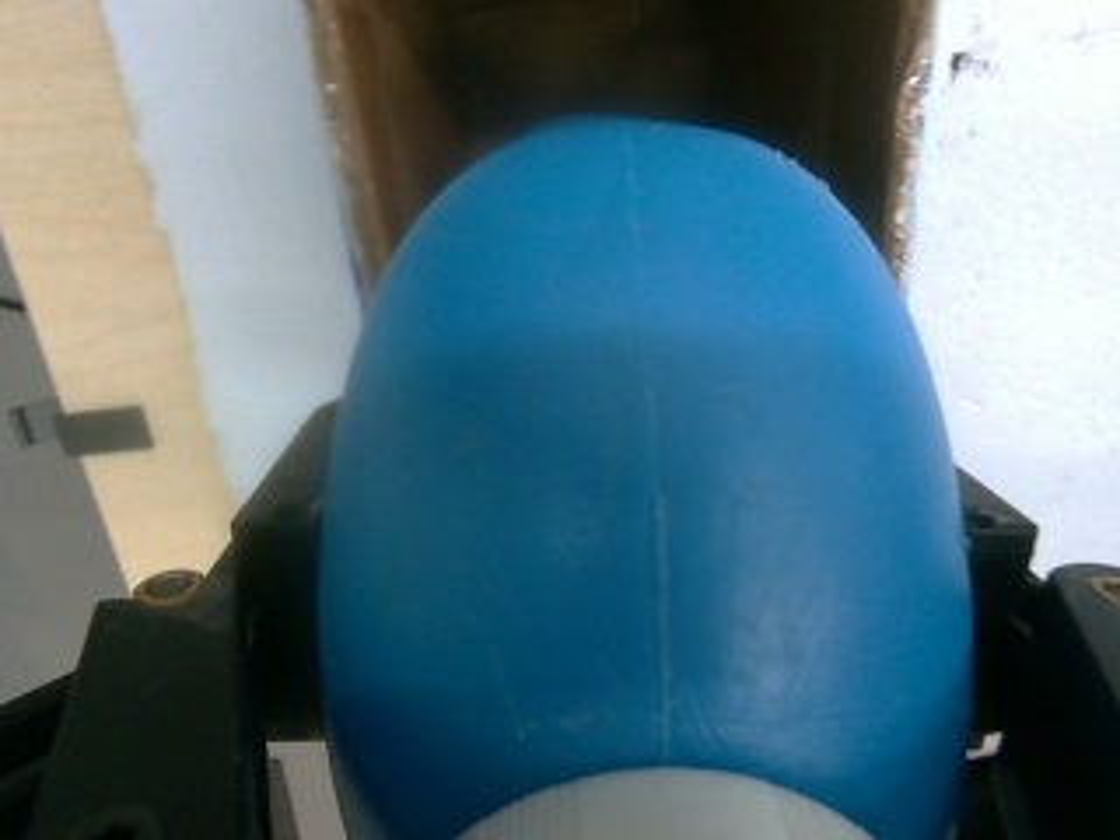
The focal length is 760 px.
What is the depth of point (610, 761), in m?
0.06
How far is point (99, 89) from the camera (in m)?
0.30
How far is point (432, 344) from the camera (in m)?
0.07
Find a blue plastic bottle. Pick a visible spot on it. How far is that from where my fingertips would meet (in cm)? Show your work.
Where the fingertips would meet: pixel (583, 471), depth ≈ 11.4 cm
Blue plastic bottle: pixel (645, 554), depth ≈ 6.1 cm
Forward = object depth − fingertip depth = 6.1 − 11.4 = -5.3 cm
Right of the fingertips ≈ 0.1 cm
Down from the fingertips ≈ 0.3 cm
Total distance = √(forward² + right² + down²) = √((-5.3)² + 0.1² + 0.3²) = 5.3 cm
